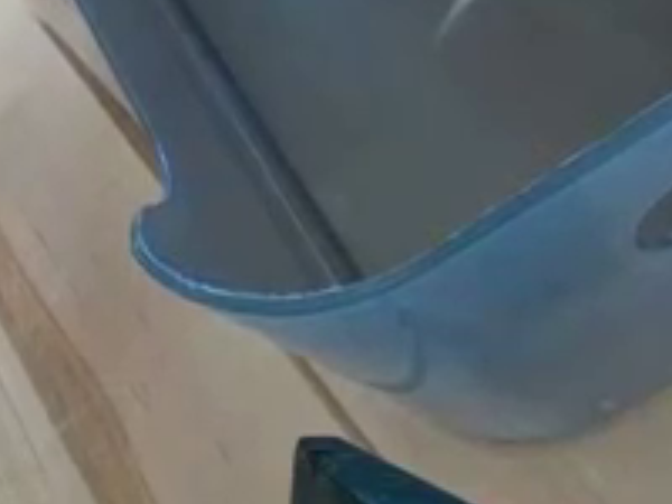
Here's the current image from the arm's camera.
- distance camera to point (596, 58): 19 cm.
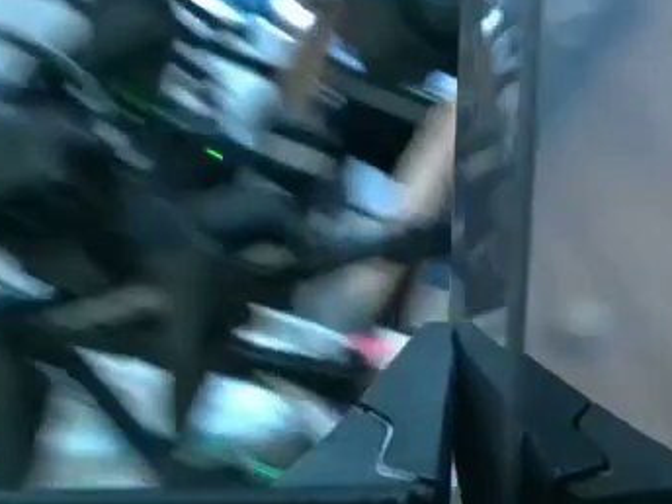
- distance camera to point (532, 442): 7 cm.
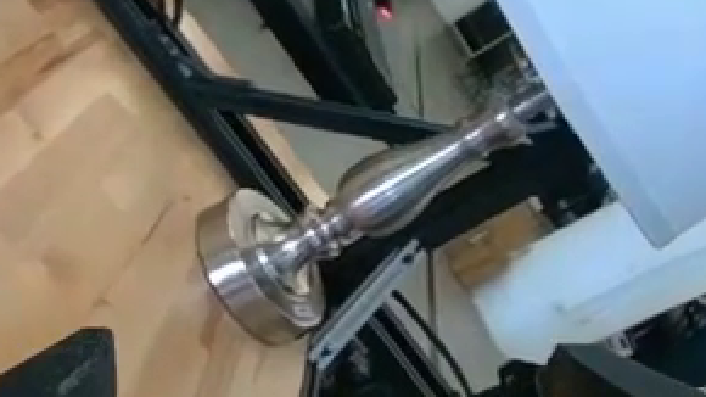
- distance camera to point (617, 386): 9 cm.
